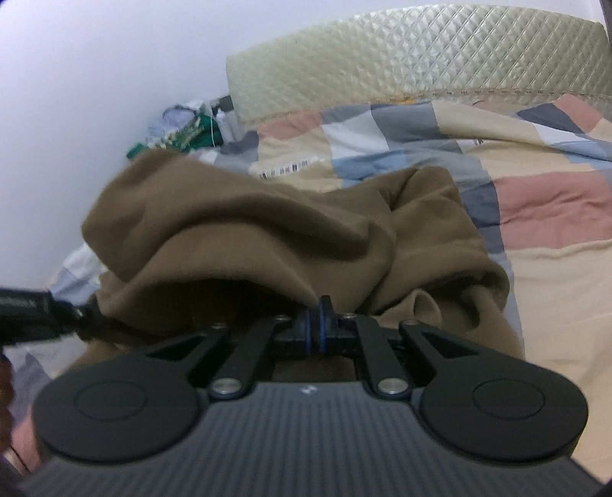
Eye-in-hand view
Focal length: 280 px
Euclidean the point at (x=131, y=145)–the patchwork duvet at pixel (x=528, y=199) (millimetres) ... 1593
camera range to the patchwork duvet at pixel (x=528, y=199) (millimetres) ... 360
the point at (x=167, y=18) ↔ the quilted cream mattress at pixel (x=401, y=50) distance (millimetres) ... 1288
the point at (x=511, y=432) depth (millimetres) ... 36
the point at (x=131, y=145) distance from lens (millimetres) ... 1197
